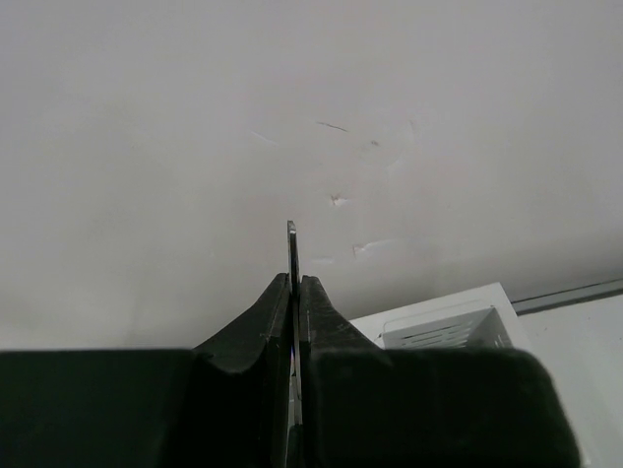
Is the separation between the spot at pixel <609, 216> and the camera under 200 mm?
no

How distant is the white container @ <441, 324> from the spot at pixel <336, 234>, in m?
0.101 m

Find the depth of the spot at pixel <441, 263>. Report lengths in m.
0.344 m

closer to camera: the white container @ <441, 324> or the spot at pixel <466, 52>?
the spot at pixel <466, 52>

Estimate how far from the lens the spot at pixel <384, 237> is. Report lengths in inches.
12.1 in

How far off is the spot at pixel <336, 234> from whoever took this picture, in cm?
29.8 cm

